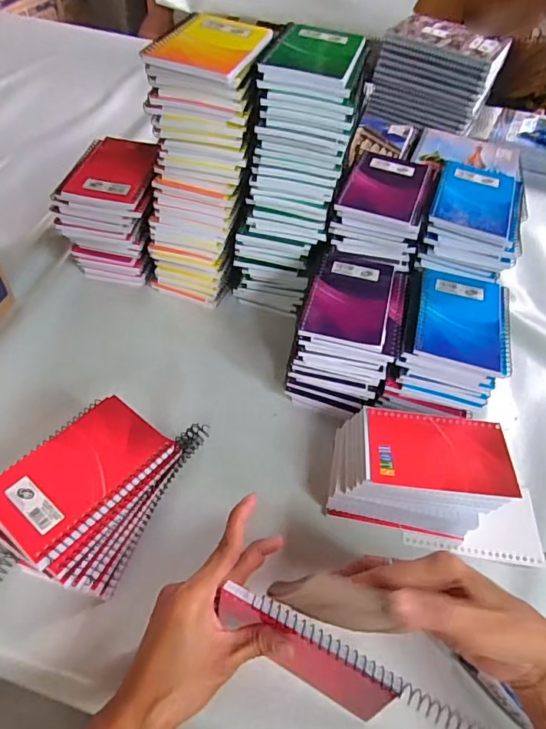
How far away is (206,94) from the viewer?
0.434 m

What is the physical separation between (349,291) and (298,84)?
0.217 metres

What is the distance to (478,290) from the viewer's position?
0.503m

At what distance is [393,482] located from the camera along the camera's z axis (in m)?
0.411

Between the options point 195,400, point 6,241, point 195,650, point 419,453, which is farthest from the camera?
point 6,241

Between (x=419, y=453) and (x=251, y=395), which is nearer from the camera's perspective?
(x=419, y=453)

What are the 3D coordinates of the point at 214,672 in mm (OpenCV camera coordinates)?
(-38, 198, 302)

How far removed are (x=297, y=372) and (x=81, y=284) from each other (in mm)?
333

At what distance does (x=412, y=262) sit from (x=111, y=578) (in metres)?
0.440

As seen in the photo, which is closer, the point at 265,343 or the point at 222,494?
the point at 222,494

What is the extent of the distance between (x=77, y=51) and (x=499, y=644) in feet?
4.842

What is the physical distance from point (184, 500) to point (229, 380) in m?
0.157

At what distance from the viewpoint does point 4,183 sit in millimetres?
795

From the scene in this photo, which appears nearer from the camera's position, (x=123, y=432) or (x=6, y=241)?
(x=123, y=432)

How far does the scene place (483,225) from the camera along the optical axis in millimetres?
491

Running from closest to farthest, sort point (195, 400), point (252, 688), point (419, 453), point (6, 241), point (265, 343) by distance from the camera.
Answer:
point (252, 688)
point (419, 453)
point (195, 400)
point (265, 343)
point (6, 241)

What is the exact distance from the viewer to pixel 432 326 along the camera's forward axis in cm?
46.6

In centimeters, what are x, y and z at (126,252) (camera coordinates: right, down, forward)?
(-18.4, -14.1, 59.1)

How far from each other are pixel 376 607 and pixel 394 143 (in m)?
0.654

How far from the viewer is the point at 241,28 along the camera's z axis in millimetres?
468

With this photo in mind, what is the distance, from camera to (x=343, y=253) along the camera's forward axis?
0.537 metres

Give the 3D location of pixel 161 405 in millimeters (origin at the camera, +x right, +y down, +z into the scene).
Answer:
(-122, 45, 513)

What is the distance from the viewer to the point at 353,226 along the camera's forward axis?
0.512m
